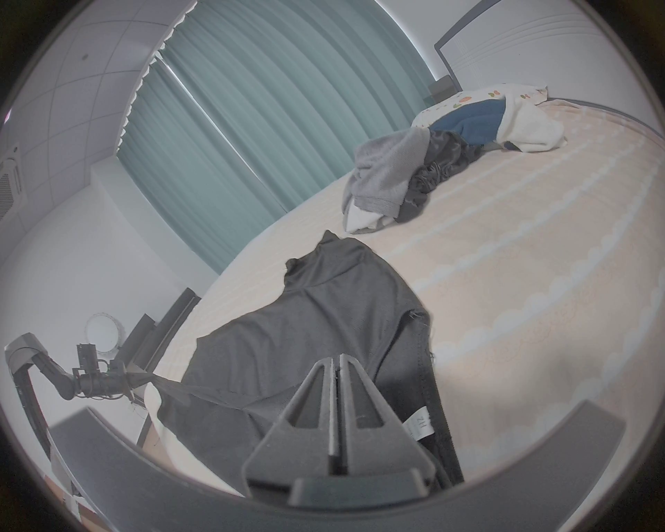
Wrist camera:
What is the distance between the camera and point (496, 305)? 4.4 inches
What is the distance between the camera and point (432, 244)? 8.2 inches
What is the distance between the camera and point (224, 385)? 9.4 inches
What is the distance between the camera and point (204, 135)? 48.6 inches
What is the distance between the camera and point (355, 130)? 47.0 inches
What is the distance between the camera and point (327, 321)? 8.6 inches
